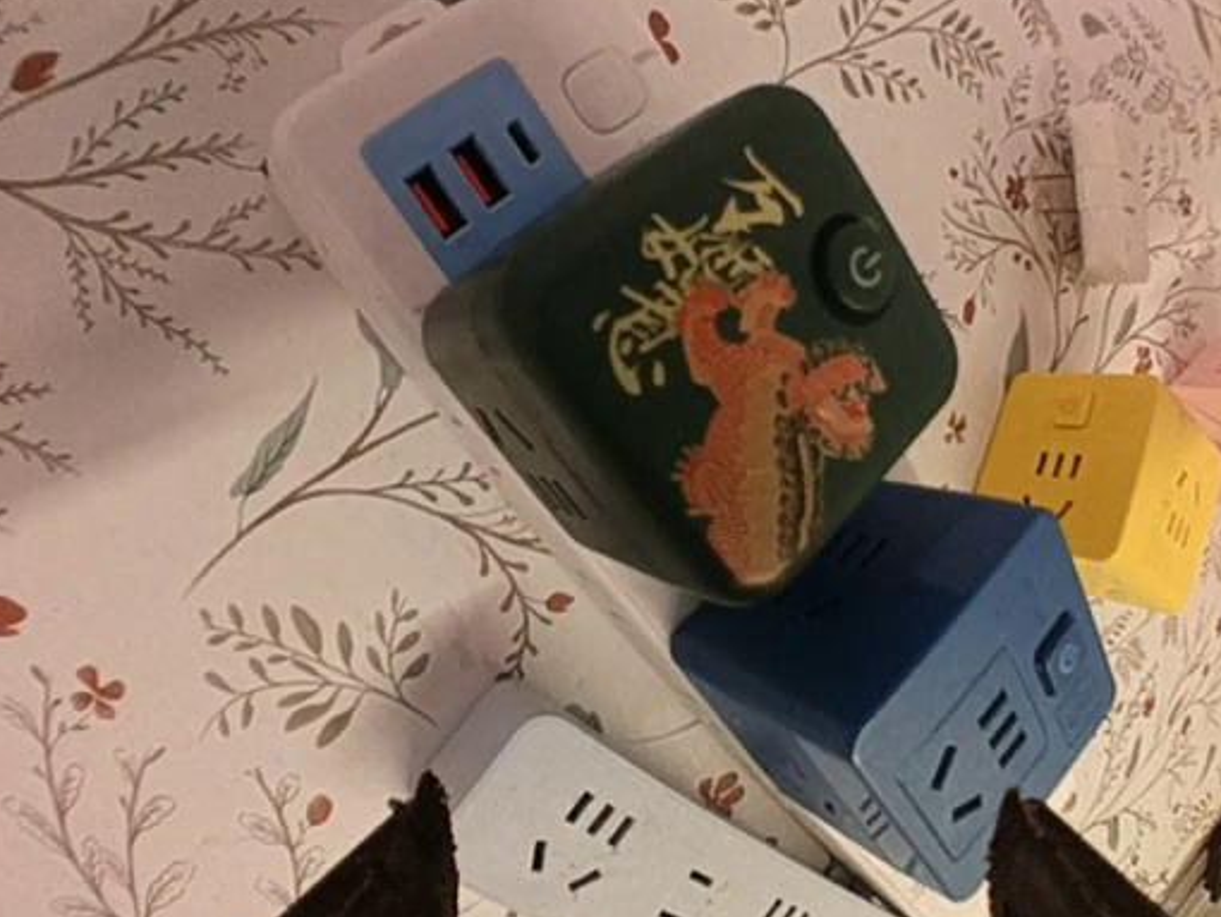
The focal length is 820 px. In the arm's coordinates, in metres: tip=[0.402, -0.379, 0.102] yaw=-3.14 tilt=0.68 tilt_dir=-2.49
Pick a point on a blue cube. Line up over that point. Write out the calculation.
Blue cube: pixel (927, 676)
Going straight down, the gripper lands at: (492, 643)
Offset right in the picture ≈ 0.043 m
Offset up in the picture ≈ 0.011 m (measured parallel to the ground, though from here the point appears below the landing spot)
Picture right, in the arm's axes = (cos(yaw), sin(yaw)) = (cos(-3.14), sin(-3.14)) = (-1.000, -0.002)
Picture up, in the arm's axes = (-sin(yaw), cos(yaw)) = (0.002, -1.000)
Move = offset right × picture right + offset up × picture up = 0.043 × (-1.000, -0.002) + 0.011 × (0.002, -1.000) = (-0.043, -0.011) m
Target = tip + move = (0.402, -0.379) + (-0.043, -0.011) = (0.359, -0.390) m
Distance to move = √((-0.043)² + (-0.011)²) = 0.044 m
Lined up before the move (within 0.02 m)? 0.044 ≥ 0.02, so no
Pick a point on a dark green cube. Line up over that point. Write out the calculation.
Dark green cube: pixel (705, 357)
Going straight down, the gripper lands at: (492, 643)
Offset right in the picture ≈ 0.002 m
Offset up in the picture ≈ 0.060 m
Picture right, in the arm's axes = (cos(yaw), sin(yaw)) = (cos(-3.14), sin(-3.14)) = (-1.000, -0.002)
Picture up, in the arm's axes = (-sin(yaw), cos(yaw)) = (0.002, -1.000)
Move = offset right × picture right + offset up × picture up = 0.002 × (-1.000, -0.002) + 0.060 × (0.002, -1.000) = (-0.002, -0.060) m
Target = tip + move = (0.402, -0.379) + (-0.002, -0.060) = (0.400, -0.439) m
Distance to move = √((-0.002)² + (-0.060)²) = 0.060 m
Lined up before the move (within 0.02 m)? 0.060 ≥ 0.02, so no
